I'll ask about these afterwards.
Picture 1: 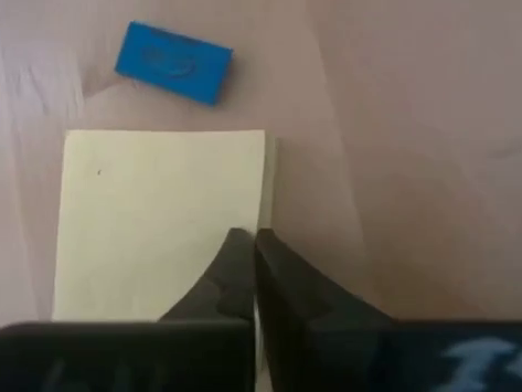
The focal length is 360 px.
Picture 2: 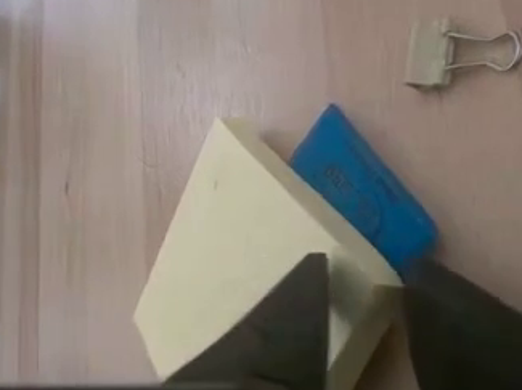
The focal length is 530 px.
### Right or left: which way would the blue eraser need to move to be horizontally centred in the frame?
left

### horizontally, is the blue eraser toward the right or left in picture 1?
left

